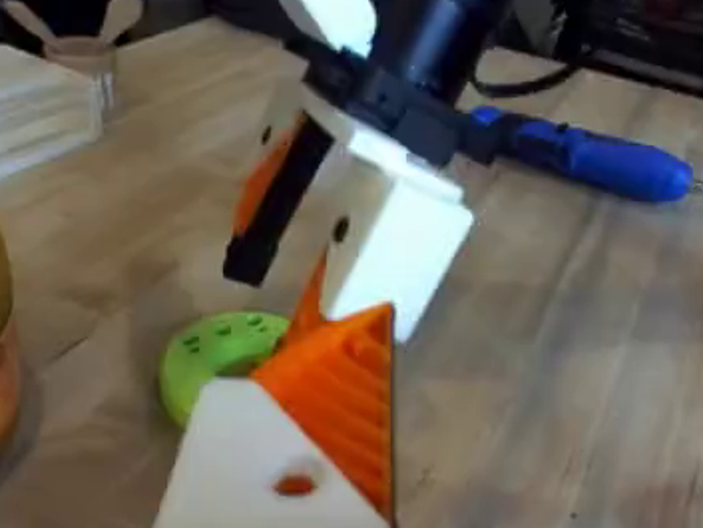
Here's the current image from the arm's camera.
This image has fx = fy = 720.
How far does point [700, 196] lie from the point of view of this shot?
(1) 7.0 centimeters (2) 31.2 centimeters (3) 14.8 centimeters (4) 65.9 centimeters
(4)
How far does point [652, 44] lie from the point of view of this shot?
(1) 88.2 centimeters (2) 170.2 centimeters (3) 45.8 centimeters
(2)
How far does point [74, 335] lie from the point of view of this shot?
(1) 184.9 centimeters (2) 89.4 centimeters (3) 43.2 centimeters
(3)
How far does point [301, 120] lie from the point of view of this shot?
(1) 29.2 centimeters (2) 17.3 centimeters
(1)
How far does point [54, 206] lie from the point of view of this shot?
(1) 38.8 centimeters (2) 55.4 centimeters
(2)
